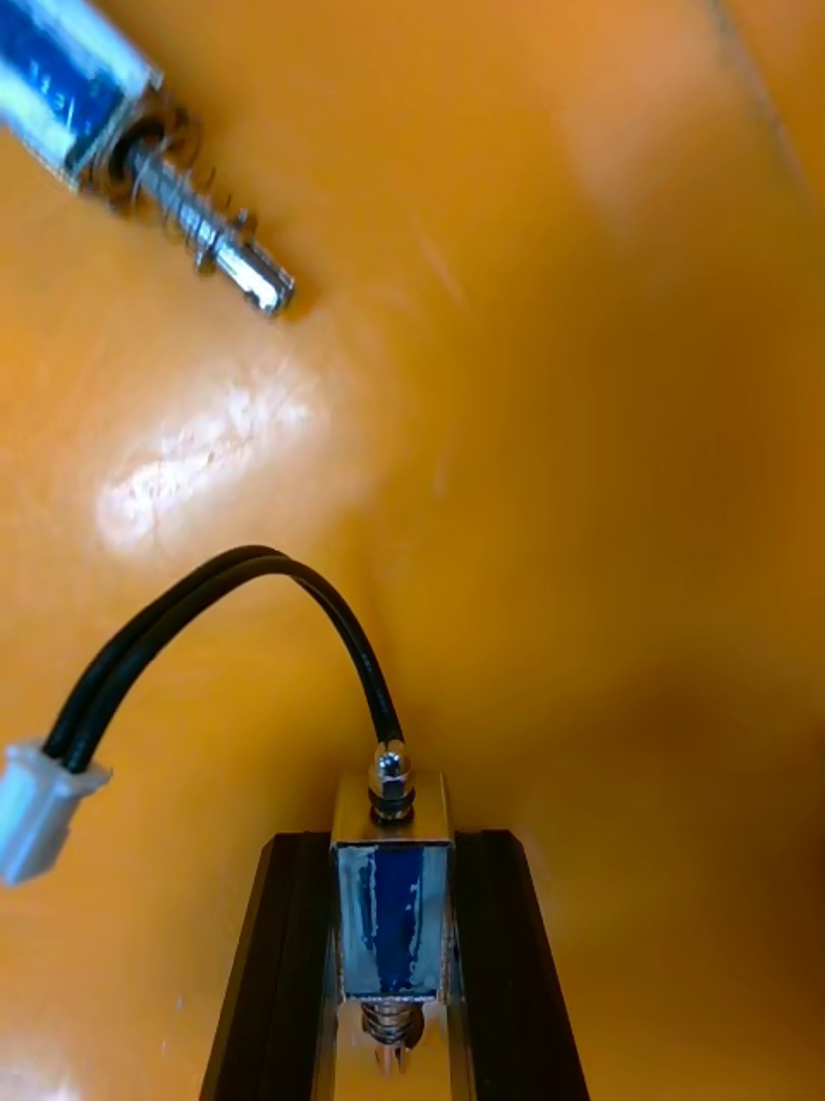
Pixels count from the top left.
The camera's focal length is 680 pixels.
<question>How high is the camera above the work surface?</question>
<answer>4 inches.</answer>
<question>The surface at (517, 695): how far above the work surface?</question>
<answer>0 inches.</answer>
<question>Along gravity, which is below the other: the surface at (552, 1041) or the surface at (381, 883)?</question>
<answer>The surface at (381, 883).</answer>
